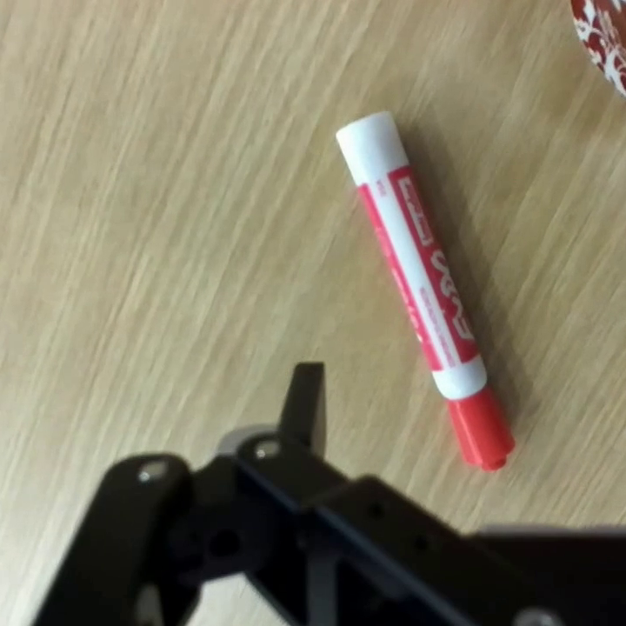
Let's figure out how wide the marker at (368, 137) is.
(A) 17 millimeters
(B) 36 millimeters
A

What is the real-world size of the marker at (368, 137) at its longest?
(A) 228 millimeters
(B) 34 millimeters
(C) 120 millimeters
(D) 64 millimeters
C

How far is the marker at (368, 137) from me, looking through this camera?
(A) 702 millimeters
(B) 298 millimeters
(C) 194 millimeters
(D) 457 millimeters
C

